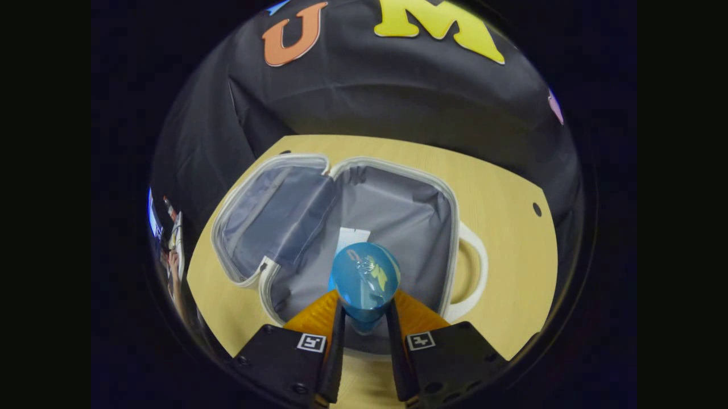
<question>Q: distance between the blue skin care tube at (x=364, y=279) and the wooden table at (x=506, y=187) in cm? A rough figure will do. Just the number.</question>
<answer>45</answer>
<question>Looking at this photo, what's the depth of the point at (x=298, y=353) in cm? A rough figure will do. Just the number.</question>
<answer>6</answer>
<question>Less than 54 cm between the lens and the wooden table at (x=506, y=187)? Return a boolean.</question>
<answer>true</answer>
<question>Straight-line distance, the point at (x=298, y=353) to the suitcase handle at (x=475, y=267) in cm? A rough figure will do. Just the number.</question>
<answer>31</answer>
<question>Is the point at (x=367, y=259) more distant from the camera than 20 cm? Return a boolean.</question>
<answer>false</answer>
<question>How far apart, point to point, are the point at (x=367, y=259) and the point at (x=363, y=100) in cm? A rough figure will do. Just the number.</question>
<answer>61</answer>
